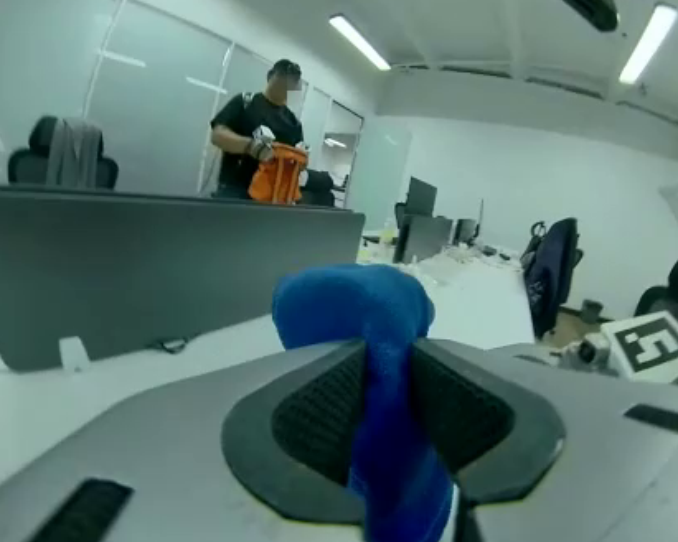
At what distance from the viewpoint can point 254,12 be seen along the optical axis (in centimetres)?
169.3

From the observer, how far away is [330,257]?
0.666 meters

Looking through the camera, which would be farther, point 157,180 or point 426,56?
point 426,56

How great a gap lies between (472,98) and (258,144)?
3.517 m

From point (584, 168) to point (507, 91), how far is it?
1622 millimetres

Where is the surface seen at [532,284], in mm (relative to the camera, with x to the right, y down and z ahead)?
(965, 104, 1050)

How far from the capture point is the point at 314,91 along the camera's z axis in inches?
106.43

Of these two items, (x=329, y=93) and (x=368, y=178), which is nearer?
(x=329, y=93)

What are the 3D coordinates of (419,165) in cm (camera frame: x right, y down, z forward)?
(122.0, -160.6, 342.9)

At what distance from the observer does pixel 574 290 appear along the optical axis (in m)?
2.558

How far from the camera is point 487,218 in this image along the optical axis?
9.962 ft

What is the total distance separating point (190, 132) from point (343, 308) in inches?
106.07

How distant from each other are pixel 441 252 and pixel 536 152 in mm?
2644

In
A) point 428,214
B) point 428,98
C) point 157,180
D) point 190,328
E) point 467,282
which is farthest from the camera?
point 428,98

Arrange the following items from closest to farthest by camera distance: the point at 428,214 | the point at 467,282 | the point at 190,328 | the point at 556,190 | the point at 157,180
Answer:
the point at 190,328, the point at 467,282, the point at 428,214, the point at 157,180, the point at 556,190

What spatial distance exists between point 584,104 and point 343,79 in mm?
3582

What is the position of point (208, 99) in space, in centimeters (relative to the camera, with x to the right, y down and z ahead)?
(-131.8, -156.1, 194.8)

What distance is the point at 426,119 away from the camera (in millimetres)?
3247

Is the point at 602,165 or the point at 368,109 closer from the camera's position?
the point at 602,165

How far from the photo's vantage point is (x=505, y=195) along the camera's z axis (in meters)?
2.841

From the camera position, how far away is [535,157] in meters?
2.516

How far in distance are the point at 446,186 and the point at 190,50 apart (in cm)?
351.1

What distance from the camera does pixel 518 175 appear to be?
8.825 ft
